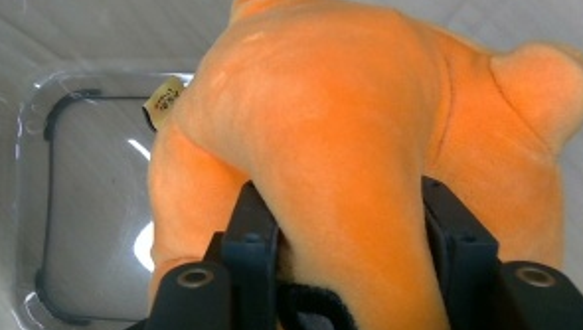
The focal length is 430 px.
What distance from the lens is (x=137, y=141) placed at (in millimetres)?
197

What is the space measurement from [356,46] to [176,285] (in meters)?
0.057

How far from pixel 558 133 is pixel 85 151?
18.5 centimetres

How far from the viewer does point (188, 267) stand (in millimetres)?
73

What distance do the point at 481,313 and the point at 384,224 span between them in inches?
0.93

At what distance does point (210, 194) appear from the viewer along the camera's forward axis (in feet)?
0.327

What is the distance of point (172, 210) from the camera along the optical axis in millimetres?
103

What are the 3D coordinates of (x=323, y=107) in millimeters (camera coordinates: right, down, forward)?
(6, -11, 81)

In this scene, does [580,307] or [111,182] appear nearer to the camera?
[580,307]

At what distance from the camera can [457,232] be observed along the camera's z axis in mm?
75

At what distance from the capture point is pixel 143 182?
0.641ft

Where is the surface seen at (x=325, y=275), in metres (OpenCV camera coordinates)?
(0.006, 0.019, 0.073)

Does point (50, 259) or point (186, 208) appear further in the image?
point (50, 259)

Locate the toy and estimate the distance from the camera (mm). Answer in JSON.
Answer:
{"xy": [350, 129], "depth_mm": 79}

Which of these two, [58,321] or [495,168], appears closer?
[495,168]

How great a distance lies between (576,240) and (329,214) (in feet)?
0.541

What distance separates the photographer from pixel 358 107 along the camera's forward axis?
81 mm

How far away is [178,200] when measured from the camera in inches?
4.01
